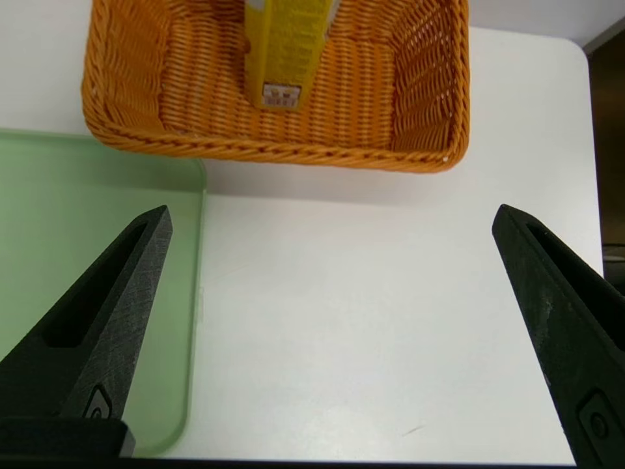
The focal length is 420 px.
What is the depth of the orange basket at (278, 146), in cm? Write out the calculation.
Actual span ≈ 29.8 cm
Edges: (82, 86), (469, 86)
Span in the image = 469 − 82 = 387 px
Depth = focal length × actual span / span in the image = 420 × 29.8 / 387 = 32.3 cm
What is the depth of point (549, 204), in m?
0.435
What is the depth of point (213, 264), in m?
0.382
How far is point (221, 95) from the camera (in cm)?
39.9
